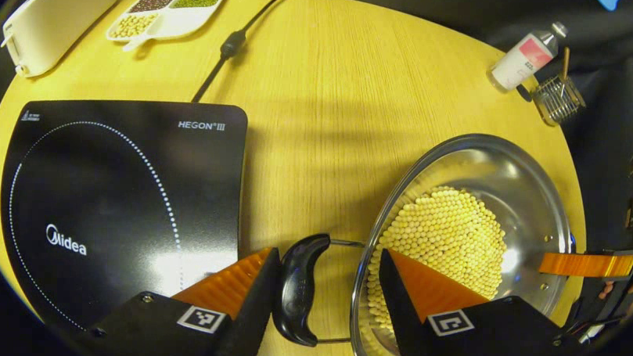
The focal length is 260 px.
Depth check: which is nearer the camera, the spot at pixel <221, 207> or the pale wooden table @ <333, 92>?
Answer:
spot at pixel <221, 207>
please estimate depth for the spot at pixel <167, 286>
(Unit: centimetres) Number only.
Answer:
12.0
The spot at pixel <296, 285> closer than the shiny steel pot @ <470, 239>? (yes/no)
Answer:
yes
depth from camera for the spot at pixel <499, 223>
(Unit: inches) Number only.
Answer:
8.6
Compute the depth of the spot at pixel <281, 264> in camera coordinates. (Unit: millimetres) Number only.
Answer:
136
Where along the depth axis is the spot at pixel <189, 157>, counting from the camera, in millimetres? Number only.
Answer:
146
